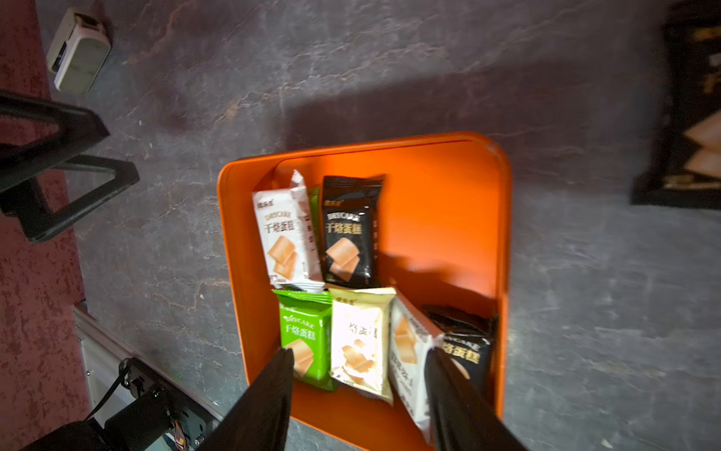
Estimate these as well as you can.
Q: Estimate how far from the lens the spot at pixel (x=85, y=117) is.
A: 13.7 cm.
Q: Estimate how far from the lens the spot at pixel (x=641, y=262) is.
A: 13.8 cm.
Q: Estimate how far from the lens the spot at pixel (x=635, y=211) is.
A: 13.6 cm.
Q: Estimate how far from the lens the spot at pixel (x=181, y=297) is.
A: 34.6 cm.
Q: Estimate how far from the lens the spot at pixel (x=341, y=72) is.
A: 19.3 cm.
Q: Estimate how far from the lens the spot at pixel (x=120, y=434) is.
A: 34.1 cm.
